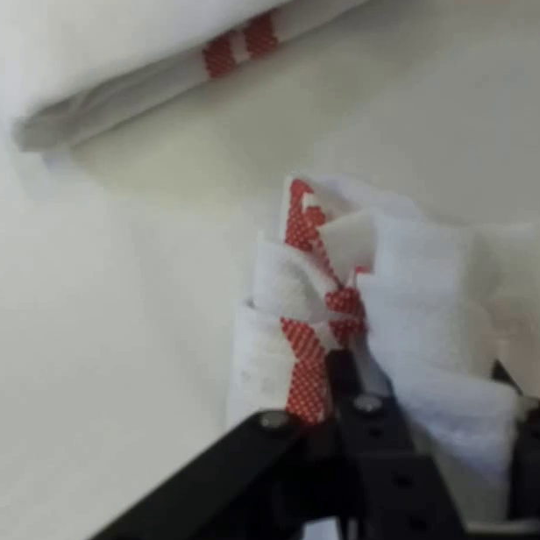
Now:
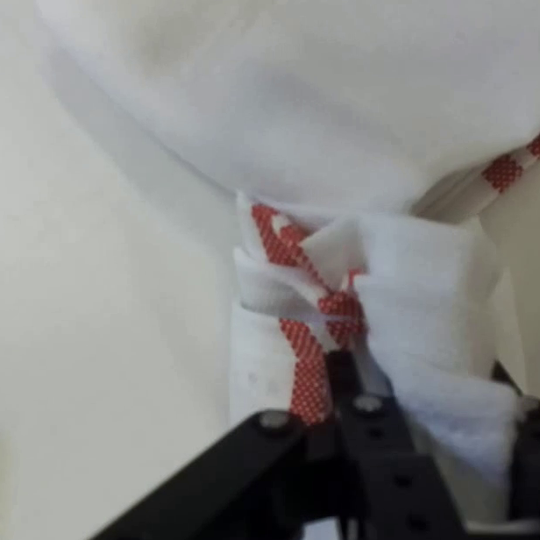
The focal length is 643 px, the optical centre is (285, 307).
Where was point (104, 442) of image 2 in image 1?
[40, 305]
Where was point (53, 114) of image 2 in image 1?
out of view
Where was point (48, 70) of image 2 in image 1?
out of view
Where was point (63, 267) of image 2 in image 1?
out of view
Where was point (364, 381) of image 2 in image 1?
on the gripper
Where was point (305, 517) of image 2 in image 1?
on the gripper
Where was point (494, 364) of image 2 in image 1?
on the gripper
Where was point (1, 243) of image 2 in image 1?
out of view
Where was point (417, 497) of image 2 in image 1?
on the gripper
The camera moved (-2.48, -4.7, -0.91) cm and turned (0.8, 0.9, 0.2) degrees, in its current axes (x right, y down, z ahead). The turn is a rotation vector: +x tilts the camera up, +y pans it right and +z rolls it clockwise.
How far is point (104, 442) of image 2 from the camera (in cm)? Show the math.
Same point in image 1: (40, 305)
Lens distortion: small
Without the rotation = (40, 305) rotated by (-0.8, -0.9, -0.2) degrees = (28, 315)
Disparity in y = 315 − 442 = -127 px
Pixels from centre = 315 − 307 = 8 px
Depth = (focal length × move down − pixels from centre × move ahead) ÷ disparity = (643 × (-4.7) − 8 × (-0.91)) ÷ (-127) = (-3022.1 − (-7.28)) ÷ (-127) = -3014.82 ÷ (-127) = 23.7 cm
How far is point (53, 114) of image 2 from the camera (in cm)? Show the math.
Same point in image 1: out of view, so can't triangulate
Estimated depth ≈ 23.7 cm
